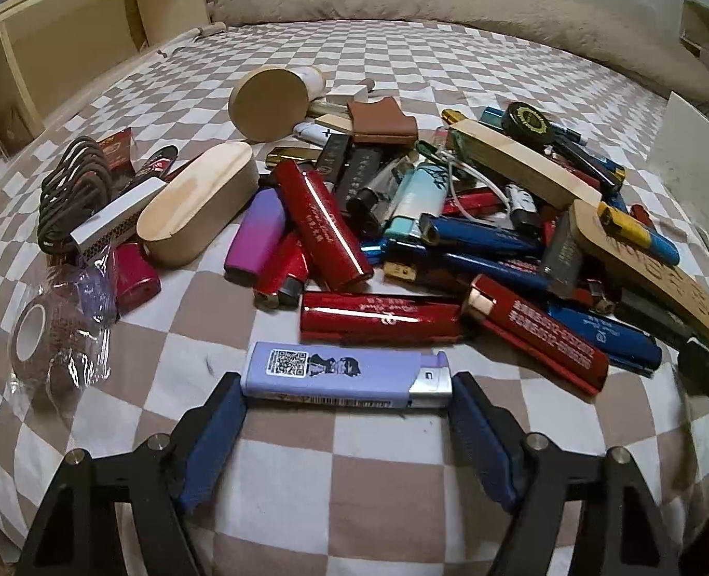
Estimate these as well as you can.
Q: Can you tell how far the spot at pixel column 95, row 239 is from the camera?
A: The camera is 12.5 centimeters from the spot at pixel column 95, row 239.
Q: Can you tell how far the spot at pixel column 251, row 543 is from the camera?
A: The camera is 7.7 centimeters from the spot at pixel column 251, row 543.
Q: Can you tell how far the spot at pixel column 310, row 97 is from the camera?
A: The camera is 25.7 centimeters from the spot at pixel column 310, row 97.
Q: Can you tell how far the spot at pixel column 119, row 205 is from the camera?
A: The camera is 13.9 centimeters from the spot at pixel column 119, row 205.
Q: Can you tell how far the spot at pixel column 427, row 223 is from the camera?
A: The camera is 14.0 centimeters from the spot at pixel column 427, row 223.
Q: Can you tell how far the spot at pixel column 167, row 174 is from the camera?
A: The camera is 20.8 centimeters from the spot at pixel column 167, row 174.
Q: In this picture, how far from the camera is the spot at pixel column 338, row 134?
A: Maybe 21.3 centimeters.
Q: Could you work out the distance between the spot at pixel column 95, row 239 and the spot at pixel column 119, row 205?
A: 2.5 centimeters
